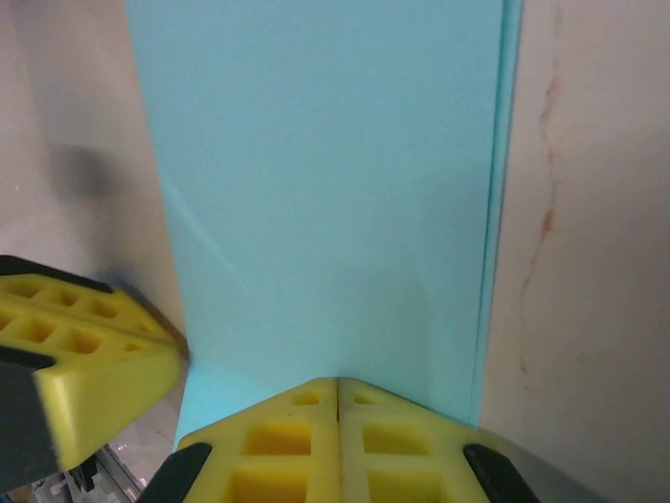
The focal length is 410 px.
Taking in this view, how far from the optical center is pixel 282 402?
7.8cm

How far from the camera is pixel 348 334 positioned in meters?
0.088

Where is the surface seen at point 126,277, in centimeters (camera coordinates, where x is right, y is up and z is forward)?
(-8.4, -1.0, 16.7)

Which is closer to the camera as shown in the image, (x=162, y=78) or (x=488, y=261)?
(x=488, y=261)

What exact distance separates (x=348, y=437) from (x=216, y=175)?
0.071 meters

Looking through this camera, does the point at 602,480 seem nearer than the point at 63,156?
Yes

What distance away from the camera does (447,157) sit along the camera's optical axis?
0.063m

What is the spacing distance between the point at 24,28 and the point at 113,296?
0.397 feet

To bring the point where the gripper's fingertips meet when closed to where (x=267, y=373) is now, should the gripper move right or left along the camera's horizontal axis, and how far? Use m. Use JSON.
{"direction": "left", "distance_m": 0.019}

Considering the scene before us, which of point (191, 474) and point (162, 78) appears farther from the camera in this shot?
point (162, 78)

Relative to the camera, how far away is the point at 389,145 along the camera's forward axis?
6.9cm

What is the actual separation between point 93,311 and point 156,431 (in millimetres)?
84

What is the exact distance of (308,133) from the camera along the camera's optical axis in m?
0.081

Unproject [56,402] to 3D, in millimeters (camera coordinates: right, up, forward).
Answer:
(-74, -40, 109)

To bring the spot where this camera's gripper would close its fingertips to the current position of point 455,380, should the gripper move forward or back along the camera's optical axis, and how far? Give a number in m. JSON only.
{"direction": "back", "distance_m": 0.021}

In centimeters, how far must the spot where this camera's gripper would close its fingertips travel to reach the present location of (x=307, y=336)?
1.6

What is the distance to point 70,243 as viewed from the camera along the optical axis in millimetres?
207

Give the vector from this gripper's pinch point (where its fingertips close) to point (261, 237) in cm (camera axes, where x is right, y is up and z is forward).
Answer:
(-1.9, 3.7, 0.5)

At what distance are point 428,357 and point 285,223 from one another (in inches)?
1.65

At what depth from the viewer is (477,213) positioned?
0.203ft

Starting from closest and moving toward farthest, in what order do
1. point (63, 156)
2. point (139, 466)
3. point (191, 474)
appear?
point (191, 474), point (63, 156), point (139, 466)

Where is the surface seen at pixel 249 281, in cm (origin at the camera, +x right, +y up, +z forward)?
(-2.2, -0.8, 10.8)

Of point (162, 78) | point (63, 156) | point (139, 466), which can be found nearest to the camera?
point (162, 78)

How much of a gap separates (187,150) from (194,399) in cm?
9.3

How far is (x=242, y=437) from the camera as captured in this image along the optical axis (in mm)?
66

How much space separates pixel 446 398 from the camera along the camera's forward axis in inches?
2.96

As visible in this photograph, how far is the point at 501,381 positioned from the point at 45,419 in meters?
0.116
